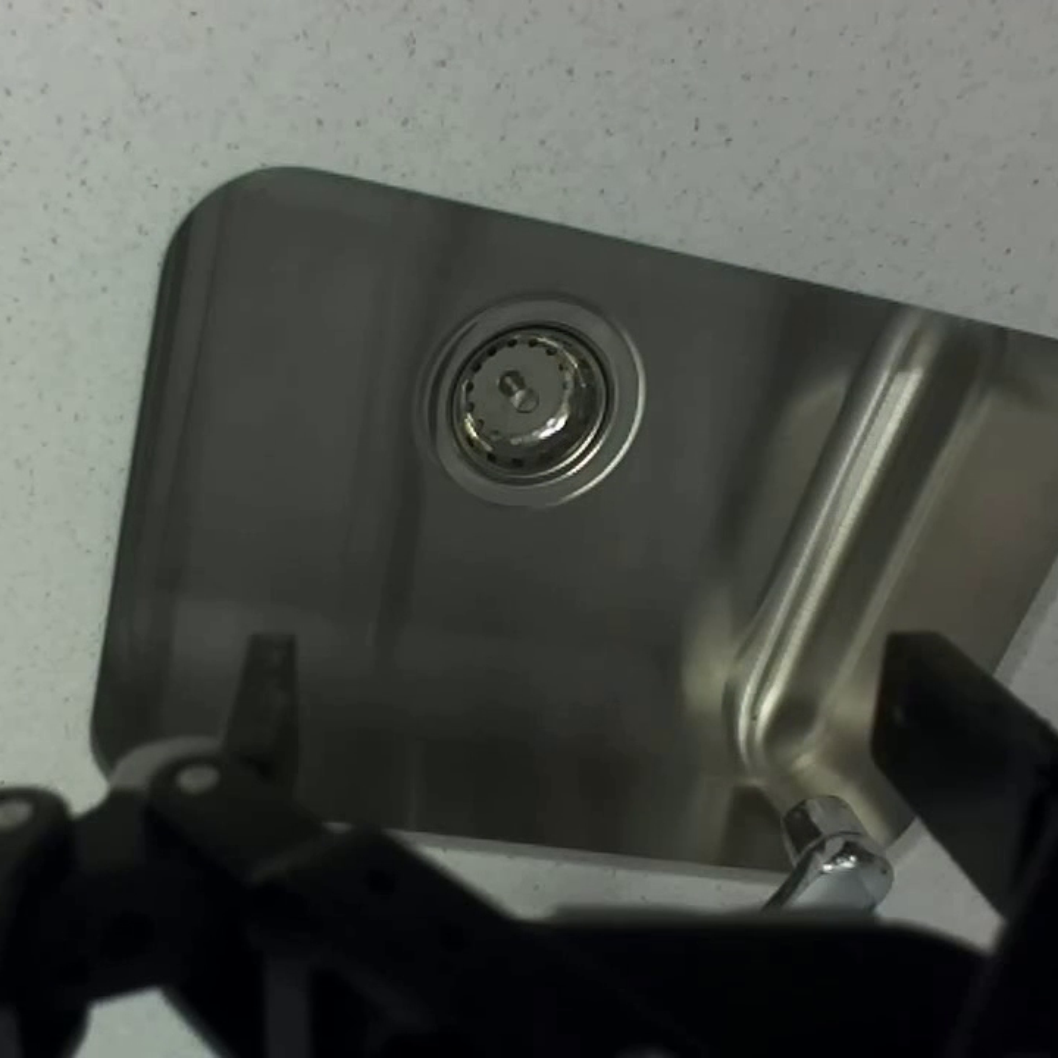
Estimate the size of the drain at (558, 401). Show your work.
Actual span ≈ 11.4 cm
Edge pixels: (423, 401), (641, 401)
Span in pixels = 641 - 423 = 218 px
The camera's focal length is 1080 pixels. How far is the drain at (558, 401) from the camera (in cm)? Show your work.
Depth = focal length · actual span / span in pixels = 1080 · 11.4 / 218 = 56.5 cm
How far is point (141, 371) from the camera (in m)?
0.37
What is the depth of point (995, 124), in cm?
35.5
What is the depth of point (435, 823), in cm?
50.7
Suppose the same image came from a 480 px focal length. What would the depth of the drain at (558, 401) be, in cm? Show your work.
Depth = focal length · actual span / span in pixels = 480 · 11.4 / 218 = 25.1 cm
